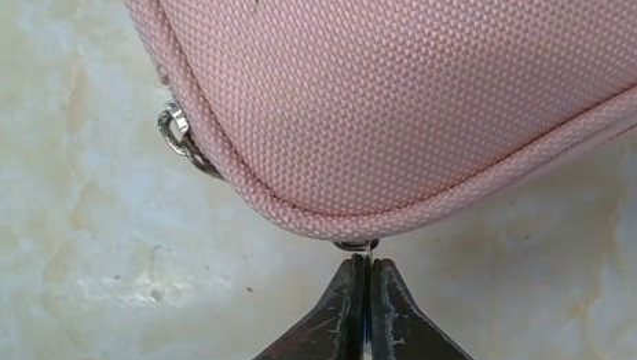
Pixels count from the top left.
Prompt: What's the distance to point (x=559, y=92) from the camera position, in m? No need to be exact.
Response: Approximately 0.11 m.

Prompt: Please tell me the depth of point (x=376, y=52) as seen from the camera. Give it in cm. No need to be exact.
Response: The depth is 11 cm.

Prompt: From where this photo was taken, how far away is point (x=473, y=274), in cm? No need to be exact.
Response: Close to 21 cm.

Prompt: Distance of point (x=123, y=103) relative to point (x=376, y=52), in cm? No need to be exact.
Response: I get 14 cm.

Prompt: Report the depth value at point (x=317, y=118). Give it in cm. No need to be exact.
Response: Roughly 11 cm.

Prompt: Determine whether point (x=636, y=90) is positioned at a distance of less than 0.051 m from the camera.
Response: no

